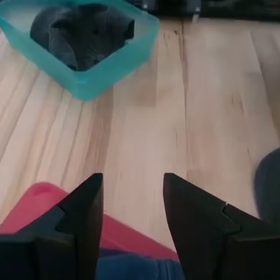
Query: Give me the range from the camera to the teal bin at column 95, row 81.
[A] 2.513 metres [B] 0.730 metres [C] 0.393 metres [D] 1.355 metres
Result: C
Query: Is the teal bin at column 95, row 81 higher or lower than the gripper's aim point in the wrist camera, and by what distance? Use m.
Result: 0.011 metres up
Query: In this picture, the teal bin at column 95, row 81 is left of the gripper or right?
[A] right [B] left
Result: B
